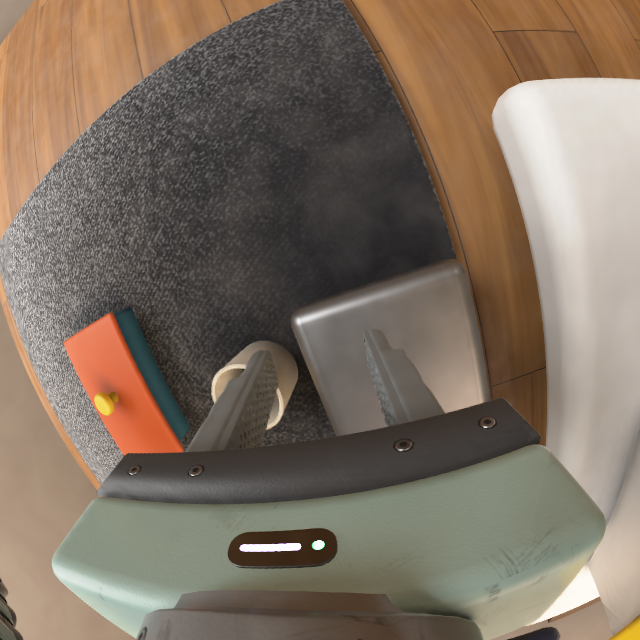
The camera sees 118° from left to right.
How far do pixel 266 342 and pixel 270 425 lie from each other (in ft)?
0.277

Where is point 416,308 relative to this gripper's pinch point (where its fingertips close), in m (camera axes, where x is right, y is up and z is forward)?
(0.068, 0.031, 0.027)

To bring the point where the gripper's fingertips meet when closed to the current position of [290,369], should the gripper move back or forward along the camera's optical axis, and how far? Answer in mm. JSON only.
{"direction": "forward", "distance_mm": 111}

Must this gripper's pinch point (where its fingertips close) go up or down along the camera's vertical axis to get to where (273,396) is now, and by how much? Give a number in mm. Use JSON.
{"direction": "down", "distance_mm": 20}

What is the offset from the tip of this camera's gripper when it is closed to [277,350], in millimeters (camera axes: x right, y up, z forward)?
(-41, -7, 115)

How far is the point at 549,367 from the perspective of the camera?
0.213 m

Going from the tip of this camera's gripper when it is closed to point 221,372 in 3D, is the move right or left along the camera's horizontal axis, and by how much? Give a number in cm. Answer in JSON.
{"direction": "left", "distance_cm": 8.6}

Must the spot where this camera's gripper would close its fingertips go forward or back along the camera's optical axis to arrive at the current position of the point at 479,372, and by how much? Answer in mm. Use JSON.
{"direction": "forward", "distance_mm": 33}

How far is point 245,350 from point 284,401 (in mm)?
66

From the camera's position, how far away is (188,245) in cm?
29.8

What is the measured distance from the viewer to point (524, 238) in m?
0.251

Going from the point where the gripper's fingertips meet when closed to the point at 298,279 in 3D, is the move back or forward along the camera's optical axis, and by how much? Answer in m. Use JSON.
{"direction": "forward", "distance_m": 0.105}

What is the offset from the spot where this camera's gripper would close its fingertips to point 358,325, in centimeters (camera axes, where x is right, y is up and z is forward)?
(2.8, 1.9, 3.8)

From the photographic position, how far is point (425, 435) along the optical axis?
0.065 m

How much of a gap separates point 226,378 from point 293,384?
2.61 inches

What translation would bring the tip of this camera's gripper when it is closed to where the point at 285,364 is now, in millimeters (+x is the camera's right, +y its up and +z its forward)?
(-32, -19, 106)

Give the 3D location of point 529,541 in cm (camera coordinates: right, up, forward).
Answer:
(3.2, -3.3, 3.1)

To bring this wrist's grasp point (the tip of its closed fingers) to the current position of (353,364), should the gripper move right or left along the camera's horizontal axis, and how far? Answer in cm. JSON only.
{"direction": "right", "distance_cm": 2.6}

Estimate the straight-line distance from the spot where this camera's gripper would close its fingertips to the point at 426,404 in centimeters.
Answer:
9.7

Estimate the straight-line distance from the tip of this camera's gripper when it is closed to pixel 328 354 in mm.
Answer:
49
